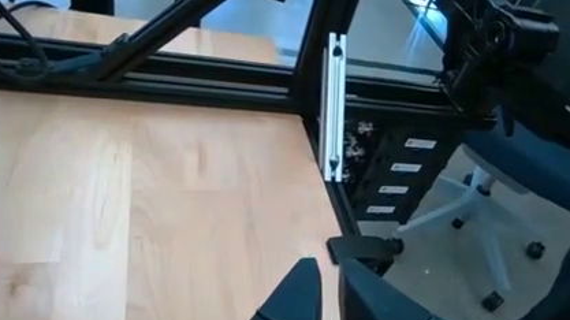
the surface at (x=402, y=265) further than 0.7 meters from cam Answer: yep
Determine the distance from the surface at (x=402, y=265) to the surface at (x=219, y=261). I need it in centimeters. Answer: 120.4 centimeters
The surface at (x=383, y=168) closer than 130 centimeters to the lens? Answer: yep
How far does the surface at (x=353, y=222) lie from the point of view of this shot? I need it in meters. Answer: 0.415 meters
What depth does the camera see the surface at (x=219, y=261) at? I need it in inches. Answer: 13.7 inches
